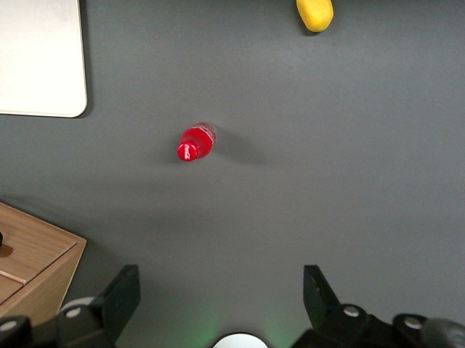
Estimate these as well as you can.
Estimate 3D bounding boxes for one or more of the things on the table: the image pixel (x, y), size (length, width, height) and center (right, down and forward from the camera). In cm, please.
- red bottle: [197, 141], [4.3, 4.1, 18.8], [-5.2, -6.3, 47.1] cm

